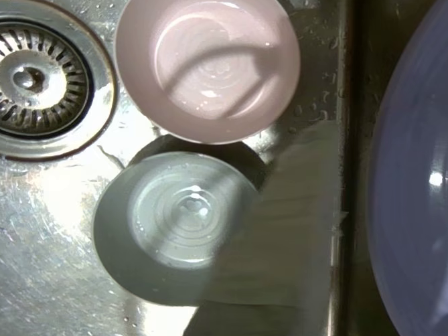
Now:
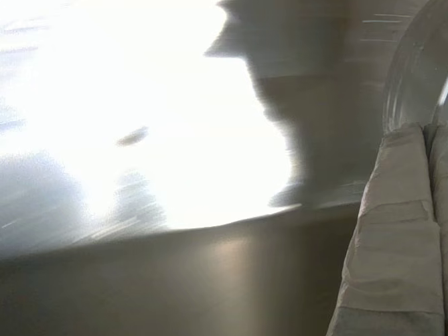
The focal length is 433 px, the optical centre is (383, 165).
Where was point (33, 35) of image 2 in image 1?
out of view
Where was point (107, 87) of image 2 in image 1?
out of view
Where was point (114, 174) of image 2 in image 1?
out of view
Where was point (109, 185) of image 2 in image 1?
out of view
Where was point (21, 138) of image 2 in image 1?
out of view
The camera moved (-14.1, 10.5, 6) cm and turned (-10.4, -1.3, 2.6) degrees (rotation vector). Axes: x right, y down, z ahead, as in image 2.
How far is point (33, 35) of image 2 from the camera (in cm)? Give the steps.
Same point in image 1: out of view, so can't triangulate
Depth ≈ 27.1 cm
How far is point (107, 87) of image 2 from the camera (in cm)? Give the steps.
Same point in image 1: out of view, so can't triangulate
Depth ≈ 28.9 cm
